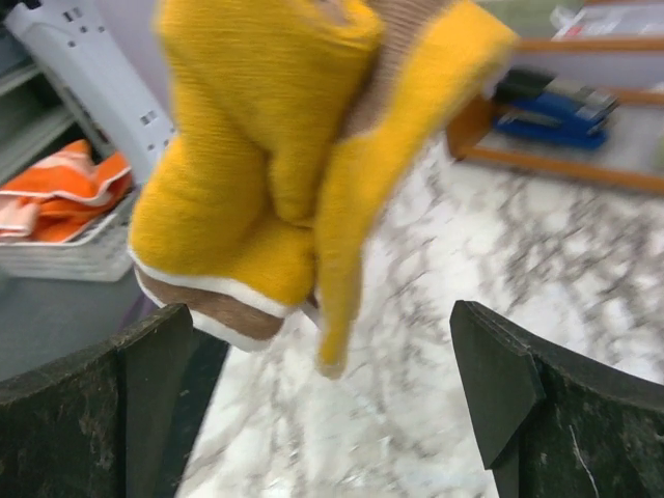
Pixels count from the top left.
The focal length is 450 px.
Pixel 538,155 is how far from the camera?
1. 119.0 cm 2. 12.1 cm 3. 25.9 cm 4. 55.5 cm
4.
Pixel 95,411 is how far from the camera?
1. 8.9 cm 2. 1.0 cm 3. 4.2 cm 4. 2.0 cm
1.
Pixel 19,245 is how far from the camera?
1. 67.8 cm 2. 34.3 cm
1.
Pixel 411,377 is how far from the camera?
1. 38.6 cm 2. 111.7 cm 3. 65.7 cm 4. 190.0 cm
1.
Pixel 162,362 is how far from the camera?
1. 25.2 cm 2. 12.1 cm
2.
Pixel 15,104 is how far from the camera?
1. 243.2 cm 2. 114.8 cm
1.
